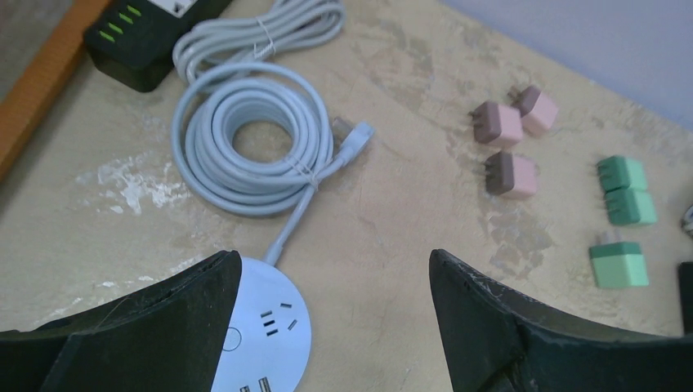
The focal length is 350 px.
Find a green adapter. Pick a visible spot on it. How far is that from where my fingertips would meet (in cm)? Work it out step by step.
Where the fingertips would meet: at (333, 258), depth ~ 14.8 cm
Green adapter: at (619, 169), depth ~ 41.5 cm
Forward = object depth - fingertip depth = 41.5 - 14.8 = 26.7 cm
Right of the fingertips ~ 32.8 cm
Down from the fingertips ~ -6.1 cm
Total distance = sqrt(forward**2 + right**2 + down**2) = sqrt(26.7**2 + 32.8**2 + (-6.1)**2) = 42.7 cm
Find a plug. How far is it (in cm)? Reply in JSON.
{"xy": [133, 34], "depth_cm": 26.2}
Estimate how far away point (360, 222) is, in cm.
31.2
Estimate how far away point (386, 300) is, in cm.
29.7
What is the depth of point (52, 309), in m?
0.222
